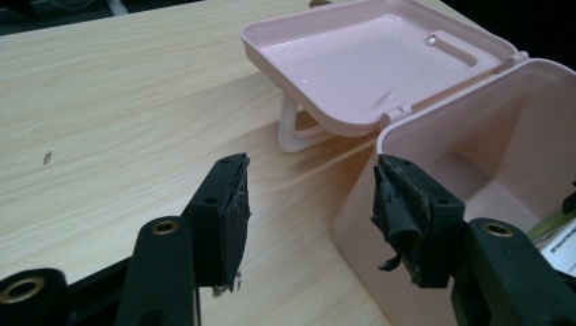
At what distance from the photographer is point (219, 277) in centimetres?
7.6

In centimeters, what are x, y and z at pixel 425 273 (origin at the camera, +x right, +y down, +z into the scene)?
(3.6, 2.9, 7.7)

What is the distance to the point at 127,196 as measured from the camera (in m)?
0.265

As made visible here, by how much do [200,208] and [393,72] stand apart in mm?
249

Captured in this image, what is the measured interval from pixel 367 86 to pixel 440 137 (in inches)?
3.16

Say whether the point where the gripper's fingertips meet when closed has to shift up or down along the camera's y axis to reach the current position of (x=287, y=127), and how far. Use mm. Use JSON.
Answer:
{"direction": "up", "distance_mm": 40}

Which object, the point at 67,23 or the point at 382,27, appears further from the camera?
the point at 67,23

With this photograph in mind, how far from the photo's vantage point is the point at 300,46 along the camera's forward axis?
0.286 metres

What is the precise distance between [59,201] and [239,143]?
0.169 metres

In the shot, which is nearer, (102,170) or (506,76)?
(506,76)

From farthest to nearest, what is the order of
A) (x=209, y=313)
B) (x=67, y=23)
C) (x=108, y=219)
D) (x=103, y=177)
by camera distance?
(x=67, y=23) > (x=103, y=177) > (x=108, y=219) > (x=209, y=313)

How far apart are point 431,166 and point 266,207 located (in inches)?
7.45

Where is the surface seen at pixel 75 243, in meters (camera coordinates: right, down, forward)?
(-0.173, 0.066, 0.237)

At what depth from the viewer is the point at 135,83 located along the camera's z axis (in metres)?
0.347

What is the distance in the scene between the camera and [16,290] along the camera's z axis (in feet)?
0.186

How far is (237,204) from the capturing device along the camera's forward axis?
84 millimetres

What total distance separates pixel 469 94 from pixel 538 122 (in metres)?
0.119

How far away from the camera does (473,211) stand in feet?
0.995

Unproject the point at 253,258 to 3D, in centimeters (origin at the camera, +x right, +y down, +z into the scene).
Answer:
(-2.9, 8.1, 24.8)

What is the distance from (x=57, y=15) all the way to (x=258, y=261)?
1769mm

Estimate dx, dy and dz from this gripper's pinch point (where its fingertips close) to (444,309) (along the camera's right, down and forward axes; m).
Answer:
(0.081, 0.077, 0.056)

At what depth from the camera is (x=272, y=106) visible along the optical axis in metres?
0.353

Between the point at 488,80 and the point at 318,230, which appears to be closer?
the point at 488,80

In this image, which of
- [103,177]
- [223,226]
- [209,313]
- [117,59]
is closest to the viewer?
[223,226]

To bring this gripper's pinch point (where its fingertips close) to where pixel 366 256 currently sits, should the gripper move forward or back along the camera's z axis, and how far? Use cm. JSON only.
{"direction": "forward", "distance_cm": 11.0}

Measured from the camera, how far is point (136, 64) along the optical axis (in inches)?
14.41

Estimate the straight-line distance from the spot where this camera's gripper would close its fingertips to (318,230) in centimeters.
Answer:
16.7
